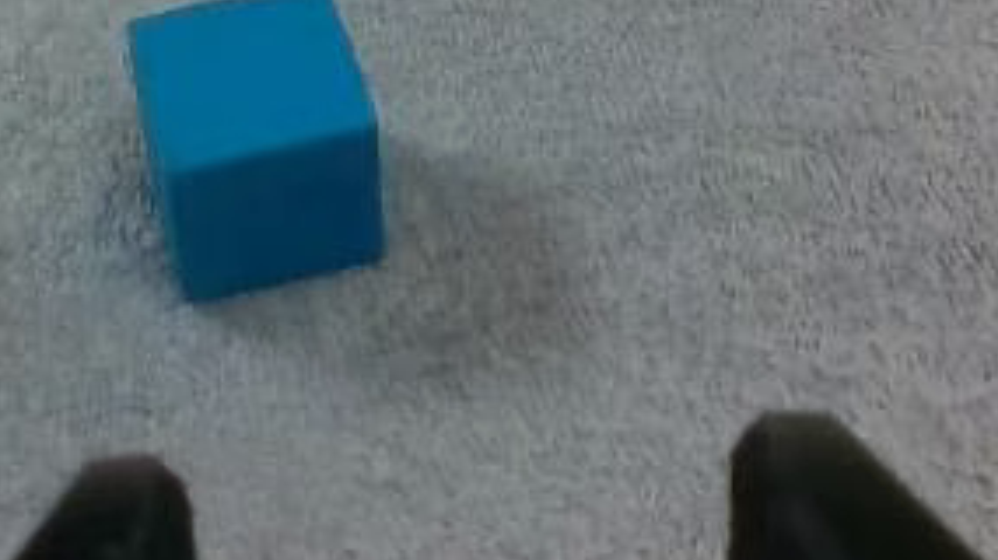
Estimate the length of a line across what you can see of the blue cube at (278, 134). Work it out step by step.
Real span ≈ 3.8 cm
Opposite edges: (151, 164), (373, 112)
Span in the image = √((373 − 151)² + (164 − 112)²) = 228 px
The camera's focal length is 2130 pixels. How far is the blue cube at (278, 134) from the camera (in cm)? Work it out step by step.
Distance = focal length × real span ÷ span in the image = 2130 × 3.8 ÷ 228 = 35.5 cm
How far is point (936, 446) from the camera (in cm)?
35.3
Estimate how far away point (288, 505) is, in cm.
35.1
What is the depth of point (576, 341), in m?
0.372
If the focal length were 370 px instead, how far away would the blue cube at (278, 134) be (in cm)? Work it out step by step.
Distance = focal length × real span ÷ span in the image = 370 × 3.8 ÷ 228 = 6.2 cm
